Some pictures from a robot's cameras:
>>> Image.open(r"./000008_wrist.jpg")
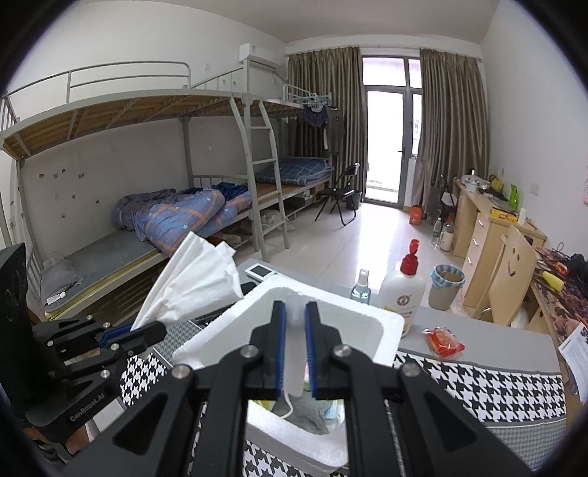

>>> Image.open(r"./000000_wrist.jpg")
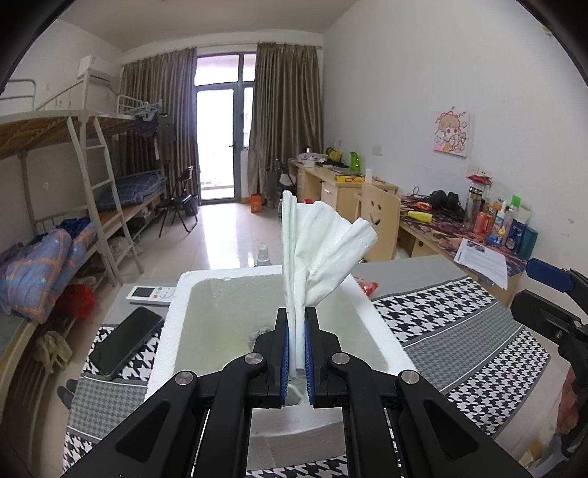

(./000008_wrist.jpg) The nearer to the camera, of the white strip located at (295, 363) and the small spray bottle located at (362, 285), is the white strip.
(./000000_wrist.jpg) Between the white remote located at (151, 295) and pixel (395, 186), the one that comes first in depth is the white remote located at (151, 295).
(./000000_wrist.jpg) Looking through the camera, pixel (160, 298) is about 38.8 cm away.
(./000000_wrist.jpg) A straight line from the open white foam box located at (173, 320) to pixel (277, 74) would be 374.0 cm long.
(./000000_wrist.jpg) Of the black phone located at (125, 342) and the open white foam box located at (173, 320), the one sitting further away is the black phone.
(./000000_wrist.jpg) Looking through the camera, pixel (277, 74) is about 262.1 cm away.
